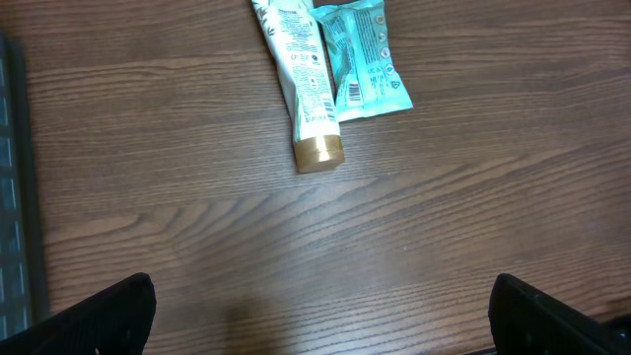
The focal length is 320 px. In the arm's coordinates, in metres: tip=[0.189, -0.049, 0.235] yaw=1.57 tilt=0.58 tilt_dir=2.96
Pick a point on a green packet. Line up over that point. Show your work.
Green packet: at (373, 95)
Where the gripper would land: (287, 237)
Error right in the picture ≈ 0.087 m
Error up in the picture ≈ 0.149 m
Picture right, in the arm's axes = (cos(yaw), sin(yaw)) = (cos(1.57), sin(1.57)) = (0.001, 1.000)
Picture up, in the arm's axes = (-sin(yaw), cos(yaw)) = (-1.000, 0.001)
Move = error right · picture right + error up · picture up = 0.087 · (0.001, 1.000) + 0.149 · (-1.000, 0.001) = (-0.149, 0.087) m
Target = tip + move = (0.189, -0.049) + (-0.149, 0.087) = (0.040, 0.038) m
Length of the move = √((-0.149)² + 0.087²) = 0.173 m
Lined up before moving (within 0.02 m)? 0.173 ≥ 0.02, so no
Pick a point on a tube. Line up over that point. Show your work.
Tube: at (288, 23)
Where the gripper would land: (287, 237)
Error right in the picture ≈ -0.004 m
Error up in the picture ≈ 0.220 m
Picture right, in the arm's axes = (cos(yaw), sin(yaw)) = (cos(1.57), sin(1.57)) = (0.001, 1.000)
Picture up, in the arm's axes = (-sin(yaw), cos(yaw)) = (-1.000, 0.001)
Move = error right · picture right + error up · picture up = -0.004 · (0.001, 1.000) + 0.220 · (-1.000, 0.001) = (-0.220, -0.004) m
Target = tip + move = (0.189, -0.049) + (-0.220, -0.004) = (-0.031, -0.053) m
Length of the move = √((-0.220)² + (-0.004)²) = 0.220 m
Lined up before moving (within 0.02 m)? 0.220 ≥ 0.02, so no
